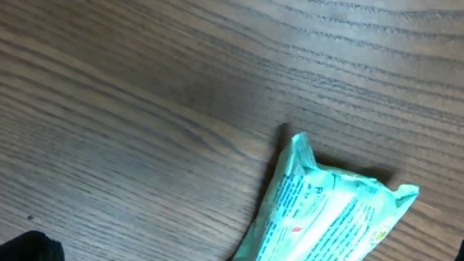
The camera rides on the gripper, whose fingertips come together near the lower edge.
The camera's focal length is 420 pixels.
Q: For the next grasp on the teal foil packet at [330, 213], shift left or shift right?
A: To grasp the teal foil packet at [330, 213], the jaws have to slide right.
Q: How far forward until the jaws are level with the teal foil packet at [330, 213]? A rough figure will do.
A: The along-axis distance from the fingertips to the teal foil packet at [330, 213] works out to 0.10 metres.
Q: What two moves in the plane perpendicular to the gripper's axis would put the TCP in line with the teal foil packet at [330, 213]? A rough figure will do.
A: The in-plane displacement from the gripper axis to the teal foil packet at [330, 213] amounts to 0.04 metres to the right and 0.07 metres down.
